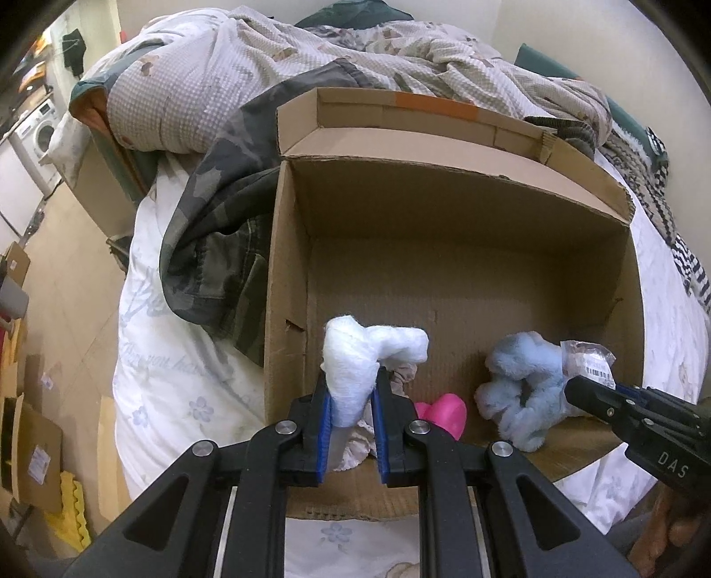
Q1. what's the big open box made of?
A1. Brown cardboard

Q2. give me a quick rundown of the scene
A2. An open box sits on a bed with a floral sheet, with rumpled bedding and a camouflage garment behind and beside it. Black gripper fingers are holding something white and soft over the box, which also has a bright pink object and a fluffy light blue item in it. There's a washing machine in the background on the left, and more boxes on the floor.

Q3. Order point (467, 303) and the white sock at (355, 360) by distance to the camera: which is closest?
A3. Looks like the white sock at (355, 360).

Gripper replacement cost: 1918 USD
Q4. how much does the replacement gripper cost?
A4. The replacement gripper costs 1918 USD.

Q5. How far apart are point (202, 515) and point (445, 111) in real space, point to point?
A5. About 14.2 in.

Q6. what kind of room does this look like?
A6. A cluttered bedroom

